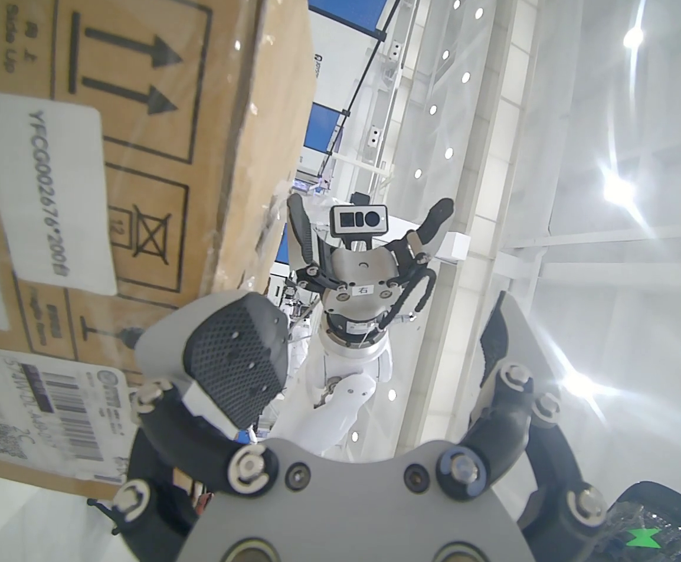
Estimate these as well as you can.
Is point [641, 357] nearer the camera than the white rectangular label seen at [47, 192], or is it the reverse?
The white rectangular label seen at [47, 192]
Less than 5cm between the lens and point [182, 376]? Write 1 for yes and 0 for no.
0
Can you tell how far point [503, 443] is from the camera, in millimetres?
Around 60mm
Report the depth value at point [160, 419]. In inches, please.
Around 2.8in
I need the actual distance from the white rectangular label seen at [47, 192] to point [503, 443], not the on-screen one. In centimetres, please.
Around 12.7cm
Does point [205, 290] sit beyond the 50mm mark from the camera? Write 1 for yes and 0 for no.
1
